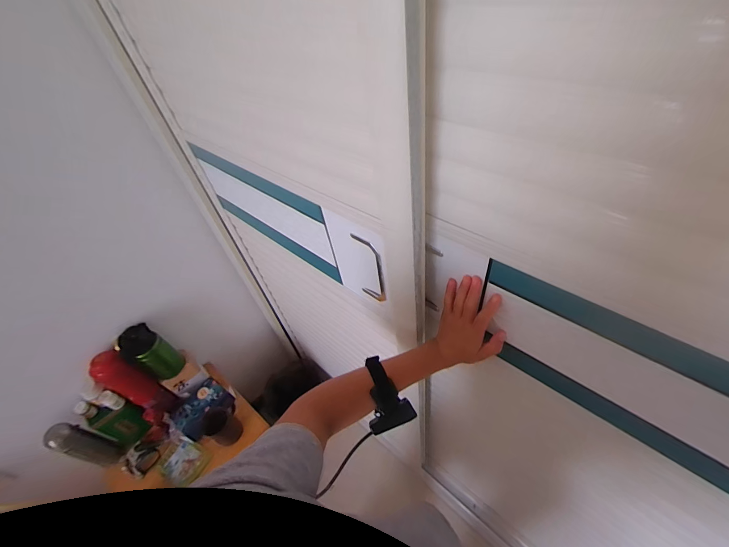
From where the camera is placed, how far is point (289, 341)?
1333 mm

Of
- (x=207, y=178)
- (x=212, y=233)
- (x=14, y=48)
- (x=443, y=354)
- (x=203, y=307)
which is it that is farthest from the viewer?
(x=203, y=307)

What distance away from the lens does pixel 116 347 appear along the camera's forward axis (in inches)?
35.62

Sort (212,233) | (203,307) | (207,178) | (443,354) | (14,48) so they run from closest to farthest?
(14,48)
(443,354)
(207,178)
(212,233)
(203,307)

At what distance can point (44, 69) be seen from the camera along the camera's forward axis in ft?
1.01

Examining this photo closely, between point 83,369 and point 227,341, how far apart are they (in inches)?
15.31

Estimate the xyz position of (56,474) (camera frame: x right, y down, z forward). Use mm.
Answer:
(-860, 561, 901)

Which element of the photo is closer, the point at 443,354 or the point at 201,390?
the point at 443,354

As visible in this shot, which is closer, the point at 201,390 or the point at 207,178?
the point at 207,178

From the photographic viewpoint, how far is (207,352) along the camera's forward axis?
1.10 m

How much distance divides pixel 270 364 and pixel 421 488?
2.651 feet

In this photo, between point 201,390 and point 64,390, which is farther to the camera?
point 201,390

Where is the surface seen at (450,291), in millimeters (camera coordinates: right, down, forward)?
(119, 25, 450)

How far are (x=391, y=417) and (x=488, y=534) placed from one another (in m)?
1.05

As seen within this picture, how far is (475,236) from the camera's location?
1.214 feet

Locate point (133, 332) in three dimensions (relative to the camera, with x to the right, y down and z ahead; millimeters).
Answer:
(-662, 170, 927)

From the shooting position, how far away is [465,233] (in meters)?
0.38

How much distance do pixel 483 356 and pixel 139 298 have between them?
886 mm

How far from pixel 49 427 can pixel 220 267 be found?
0.59m

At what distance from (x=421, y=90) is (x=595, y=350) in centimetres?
34.3

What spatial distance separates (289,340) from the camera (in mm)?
1329

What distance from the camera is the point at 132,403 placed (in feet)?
3.18

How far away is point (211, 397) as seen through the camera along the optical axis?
105.5 centimetres
